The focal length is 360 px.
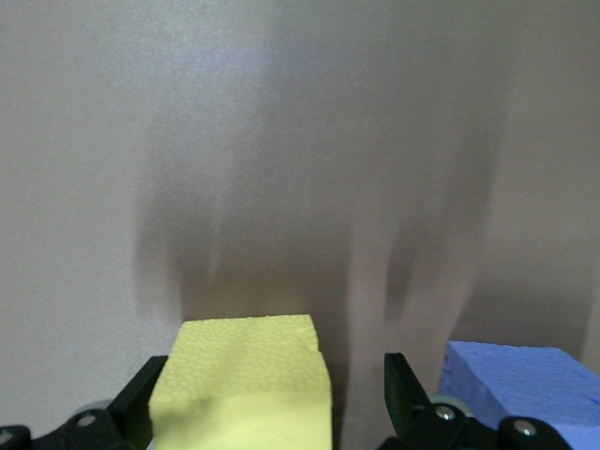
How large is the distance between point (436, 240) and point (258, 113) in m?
0.103

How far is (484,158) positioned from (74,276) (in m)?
0.197

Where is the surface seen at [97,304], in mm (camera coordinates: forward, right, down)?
(163, -93, 35)

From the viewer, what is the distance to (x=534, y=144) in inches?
6.88

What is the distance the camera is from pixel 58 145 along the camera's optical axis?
0.151m

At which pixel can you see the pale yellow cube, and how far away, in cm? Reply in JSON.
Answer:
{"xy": [245, 381], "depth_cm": 12.0}

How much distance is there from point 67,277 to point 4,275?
2.6 centimetres

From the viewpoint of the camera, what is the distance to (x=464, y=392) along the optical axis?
0.165 meters

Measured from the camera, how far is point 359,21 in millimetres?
157

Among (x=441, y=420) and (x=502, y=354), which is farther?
(x=502, y=354)

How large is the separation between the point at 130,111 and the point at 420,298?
0.159 meters

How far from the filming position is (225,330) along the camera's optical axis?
0.517ft

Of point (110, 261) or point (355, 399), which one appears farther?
point (355, 399)

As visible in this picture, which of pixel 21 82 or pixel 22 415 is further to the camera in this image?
pixel 22 415

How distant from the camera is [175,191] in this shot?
0.524 ft

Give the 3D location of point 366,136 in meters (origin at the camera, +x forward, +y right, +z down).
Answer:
(0.165, 0.029, -0.041)

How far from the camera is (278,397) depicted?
0.373 ft

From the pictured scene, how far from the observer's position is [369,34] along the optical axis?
158mm
